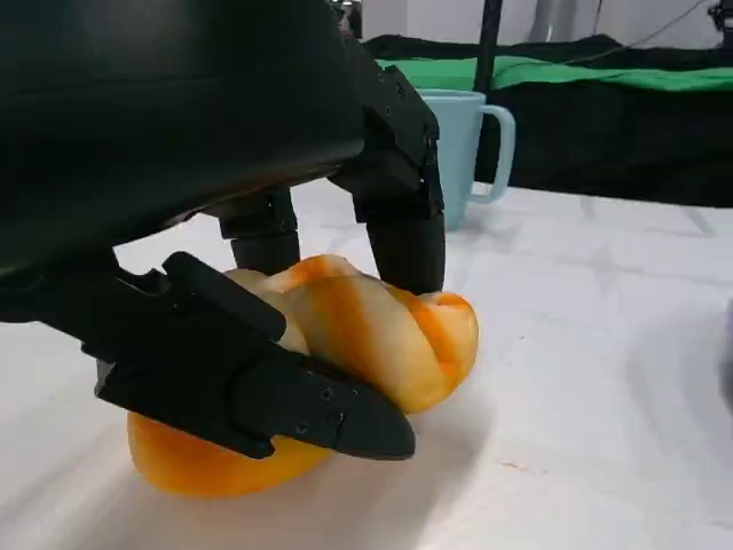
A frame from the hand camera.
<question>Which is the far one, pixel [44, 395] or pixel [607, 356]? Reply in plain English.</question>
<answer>Pixel [607, 356], by depth.</answer>
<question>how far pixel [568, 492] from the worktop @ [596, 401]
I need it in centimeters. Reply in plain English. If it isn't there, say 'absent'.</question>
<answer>I'd say 5.3 cm.</answer>
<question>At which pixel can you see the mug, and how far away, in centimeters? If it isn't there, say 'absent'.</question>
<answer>[464, 150], 31.8 cm</answer>
